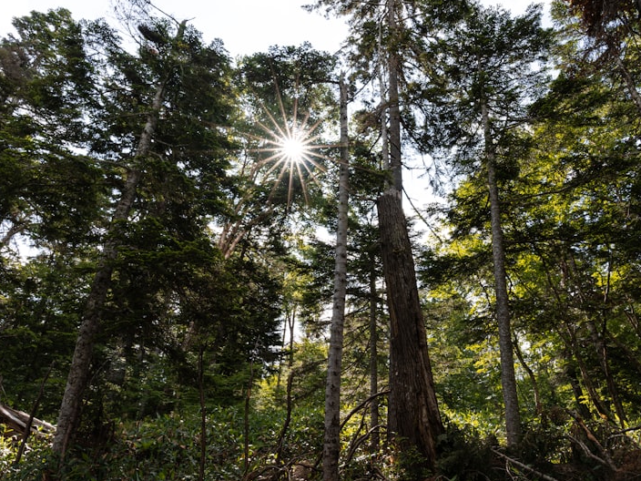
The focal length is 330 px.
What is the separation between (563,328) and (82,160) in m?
14.7

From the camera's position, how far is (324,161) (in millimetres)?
8014

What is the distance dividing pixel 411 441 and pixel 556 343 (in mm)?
8533

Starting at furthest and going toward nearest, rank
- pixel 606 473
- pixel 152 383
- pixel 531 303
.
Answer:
pixel 152 383 → pixel 531 303 → pixel 606 473

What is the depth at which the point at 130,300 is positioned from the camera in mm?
9787

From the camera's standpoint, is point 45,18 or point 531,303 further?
point 45,18

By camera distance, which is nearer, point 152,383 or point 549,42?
point 549,42

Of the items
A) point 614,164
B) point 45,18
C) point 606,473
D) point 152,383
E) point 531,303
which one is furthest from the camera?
point 45,18

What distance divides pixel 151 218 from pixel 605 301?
476 inches

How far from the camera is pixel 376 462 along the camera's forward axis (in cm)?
553

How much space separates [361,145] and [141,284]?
7.08 m

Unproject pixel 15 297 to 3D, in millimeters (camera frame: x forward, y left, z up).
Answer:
(10181, 7799, -1500)

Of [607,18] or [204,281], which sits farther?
[204,281]

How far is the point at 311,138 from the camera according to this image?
925cm

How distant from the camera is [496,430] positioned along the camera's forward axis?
8.99m

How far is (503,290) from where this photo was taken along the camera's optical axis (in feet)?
25.1

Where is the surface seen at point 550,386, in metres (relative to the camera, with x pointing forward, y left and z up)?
(15.19, -11.67, -7.40)

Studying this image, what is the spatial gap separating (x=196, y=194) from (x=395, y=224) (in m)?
5.53

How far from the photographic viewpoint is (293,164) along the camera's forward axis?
8.41 m

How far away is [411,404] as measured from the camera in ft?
20.5

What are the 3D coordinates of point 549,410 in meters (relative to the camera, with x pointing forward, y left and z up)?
(7.08, -5.42, -4.01)

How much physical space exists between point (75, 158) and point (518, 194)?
11502 mm

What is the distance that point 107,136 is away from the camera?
12.0 metres
